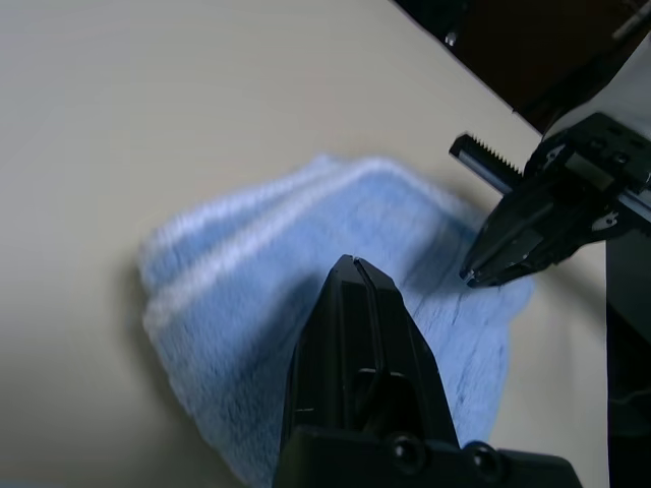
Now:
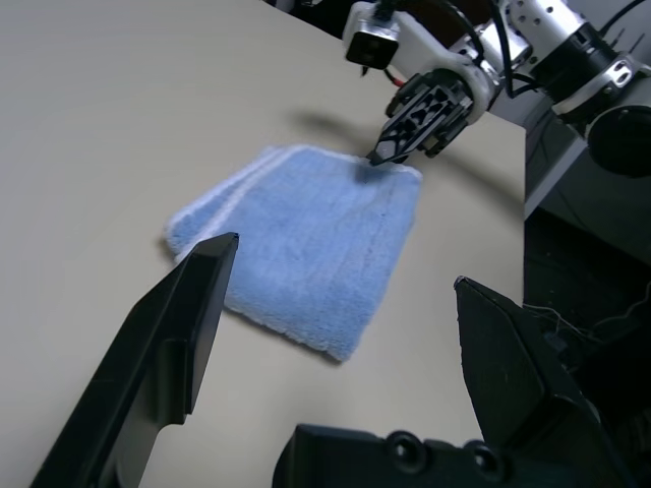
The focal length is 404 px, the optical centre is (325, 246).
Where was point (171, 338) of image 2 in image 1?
on the gripper
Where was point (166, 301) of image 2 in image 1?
on the gripper
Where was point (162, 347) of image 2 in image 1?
on the gripper
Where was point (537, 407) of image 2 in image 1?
on the gripper
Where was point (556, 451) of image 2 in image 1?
on the gripper
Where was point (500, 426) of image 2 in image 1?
on the gripper
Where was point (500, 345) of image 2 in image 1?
on the gripper
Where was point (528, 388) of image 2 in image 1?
on the gripper
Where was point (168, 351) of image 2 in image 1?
on the gripper
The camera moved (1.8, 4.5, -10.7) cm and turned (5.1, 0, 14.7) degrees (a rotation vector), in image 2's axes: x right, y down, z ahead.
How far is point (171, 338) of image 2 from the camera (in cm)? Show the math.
Match in image 1: it moves with the camera, so can't triangulate
Depth ≈ 7.9 cm
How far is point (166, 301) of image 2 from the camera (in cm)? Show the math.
Match in image 1: it moves with the camera, so can't triangulate
Depth ≈ 8.8 cm
